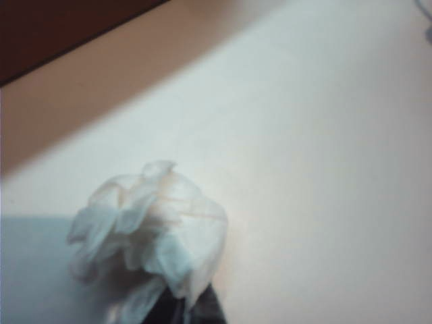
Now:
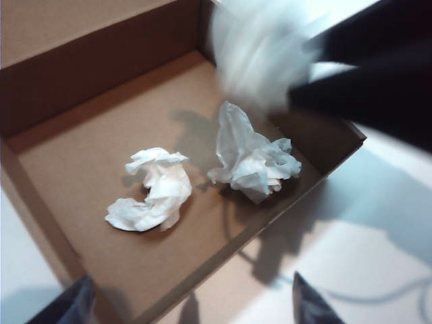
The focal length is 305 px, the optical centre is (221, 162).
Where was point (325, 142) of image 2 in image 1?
out of view
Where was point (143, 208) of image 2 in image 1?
out of view
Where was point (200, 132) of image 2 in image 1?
out of view
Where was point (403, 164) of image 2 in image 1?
out of view
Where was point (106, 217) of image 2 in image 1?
out of view
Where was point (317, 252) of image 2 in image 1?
[218, 69]
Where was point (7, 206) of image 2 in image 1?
out of view
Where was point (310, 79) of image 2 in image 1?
out of view
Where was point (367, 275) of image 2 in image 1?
[296, 106]
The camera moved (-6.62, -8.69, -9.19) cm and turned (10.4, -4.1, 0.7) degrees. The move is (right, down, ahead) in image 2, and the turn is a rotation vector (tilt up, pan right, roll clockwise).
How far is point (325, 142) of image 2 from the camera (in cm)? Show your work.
Same point in image 1: out of view, so can't triangulate
Depth ≈ 24.4 cm
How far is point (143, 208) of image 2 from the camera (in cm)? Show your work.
Same point in image 1: out of view, so can't triangulate
Depth ≈ 22.2 cm
